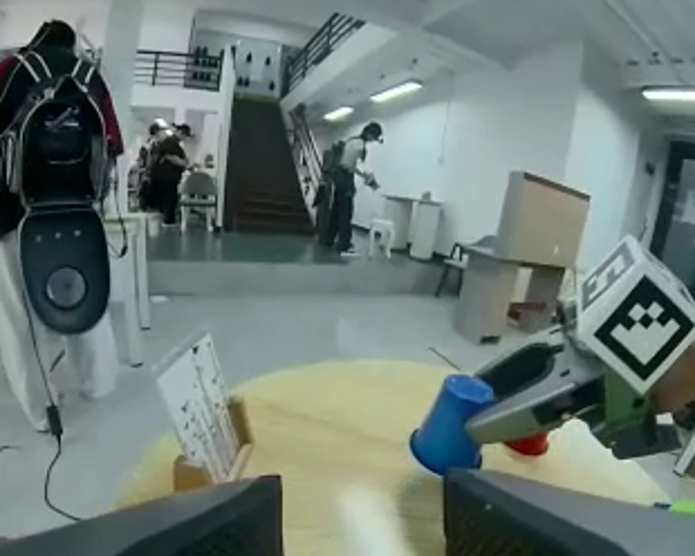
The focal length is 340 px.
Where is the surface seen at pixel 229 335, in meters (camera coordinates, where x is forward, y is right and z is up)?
(2.157, -0.782, -0.371)

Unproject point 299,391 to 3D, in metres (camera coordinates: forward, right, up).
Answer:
(0.446, -0.067, -0.155)

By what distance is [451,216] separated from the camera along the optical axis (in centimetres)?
390.8

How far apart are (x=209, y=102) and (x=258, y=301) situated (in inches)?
142.58

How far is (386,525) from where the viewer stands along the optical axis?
0.250m

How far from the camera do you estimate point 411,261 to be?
380.1cm

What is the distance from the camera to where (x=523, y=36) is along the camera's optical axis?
2795 mm

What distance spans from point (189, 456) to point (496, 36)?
4.078m

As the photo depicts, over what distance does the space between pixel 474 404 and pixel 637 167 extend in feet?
15.299

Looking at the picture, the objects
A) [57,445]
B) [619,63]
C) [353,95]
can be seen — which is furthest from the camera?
[353,95]

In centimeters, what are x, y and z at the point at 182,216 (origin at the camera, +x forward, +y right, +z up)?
(380.9, -194.6, 75.7)

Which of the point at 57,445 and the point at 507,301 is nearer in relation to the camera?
the point at 57,445

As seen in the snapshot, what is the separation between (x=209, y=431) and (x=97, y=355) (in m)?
1.438

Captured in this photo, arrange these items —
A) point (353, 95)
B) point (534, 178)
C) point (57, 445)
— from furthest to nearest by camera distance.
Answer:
point (353, 95) → point (534, 178) → point (57, 445)

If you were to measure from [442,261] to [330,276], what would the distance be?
1.407 metres

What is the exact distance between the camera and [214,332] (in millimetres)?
2144

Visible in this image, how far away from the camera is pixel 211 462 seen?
0.835 ft

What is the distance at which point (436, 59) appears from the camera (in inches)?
141.95

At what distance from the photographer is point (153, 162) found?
3555 millimetres

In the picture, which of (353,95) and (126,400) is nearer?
(126,400)

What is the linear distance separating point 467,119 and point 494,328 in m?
2.529

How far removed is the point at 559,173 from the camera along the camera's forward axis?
2806mm
